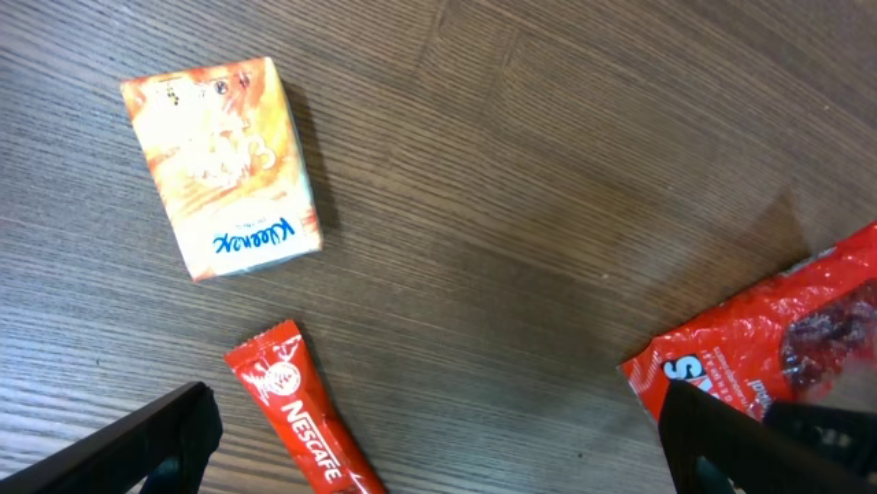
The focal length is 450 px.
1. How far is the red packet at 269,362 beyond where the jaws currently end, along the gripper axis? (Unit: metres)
0.082 m
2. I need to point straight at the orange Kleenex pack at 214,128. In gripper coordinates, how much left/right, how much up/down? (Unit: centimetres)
left by 8.0 cm, up by 4.1 cm
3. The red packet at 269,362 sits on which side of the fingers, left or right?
left
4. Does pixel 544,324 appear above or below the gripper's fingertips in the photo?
above
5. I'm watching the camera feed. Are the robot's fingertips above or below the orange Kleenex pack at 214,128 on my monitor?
below
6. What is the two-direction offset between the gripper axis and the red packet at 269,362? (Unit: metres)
left by 0.074 m, down by 0.059 m
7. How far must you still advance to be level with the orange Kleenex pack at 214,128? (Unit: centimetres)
9.0 cm
